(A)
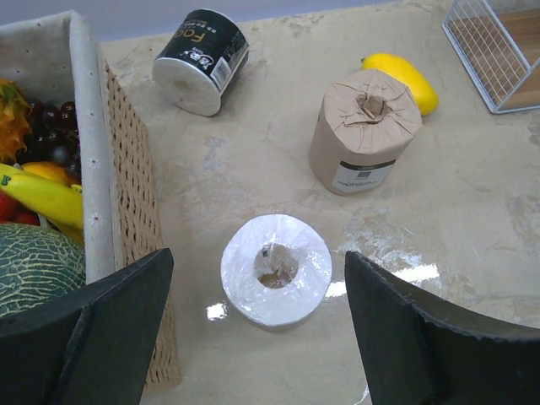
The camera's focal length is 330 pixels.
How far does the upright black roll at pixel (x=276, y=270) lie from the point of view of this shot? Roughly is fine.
about 290 millimeters
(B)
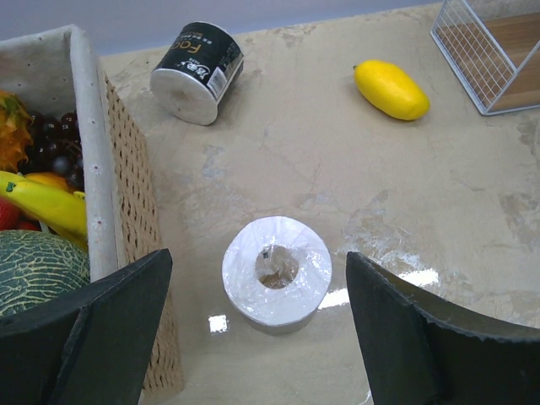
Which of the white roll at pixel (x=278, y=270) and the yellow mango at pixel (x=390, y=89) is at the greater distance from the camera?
the yellow mango
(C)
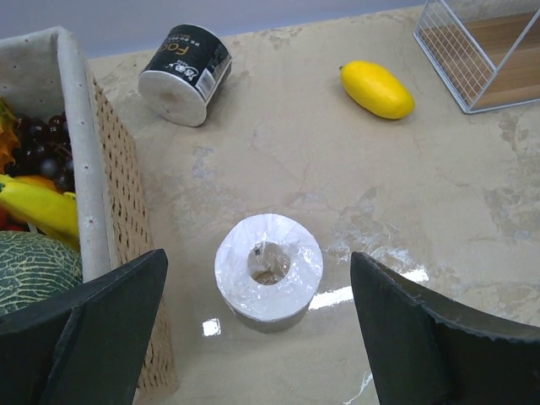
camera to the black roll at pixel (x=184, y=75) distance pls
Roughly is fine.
about 419 millimeters
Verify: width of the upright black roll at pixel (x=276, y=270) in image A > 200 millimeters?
no
